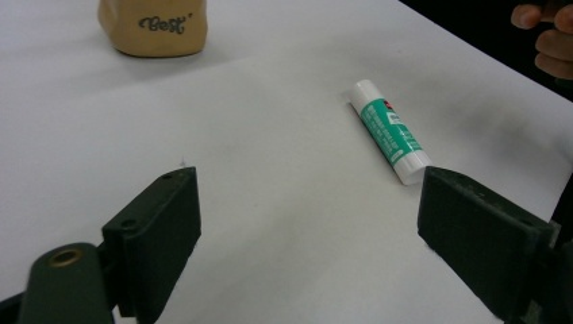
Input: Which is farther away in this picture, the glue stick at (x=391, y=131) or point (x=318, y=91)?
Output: point (x=318, y=91)
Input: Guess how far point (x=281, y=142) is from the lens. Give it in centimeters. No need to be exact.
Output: 22
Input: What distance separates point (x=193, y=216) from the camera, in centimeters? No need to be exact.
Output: 9
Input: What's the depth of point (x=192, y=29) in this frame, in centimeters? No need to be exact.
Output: 24
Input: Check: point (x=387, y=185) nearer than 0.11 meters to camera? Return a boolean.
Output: False
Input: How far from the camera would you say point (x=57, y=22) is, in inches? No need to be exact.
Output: 10
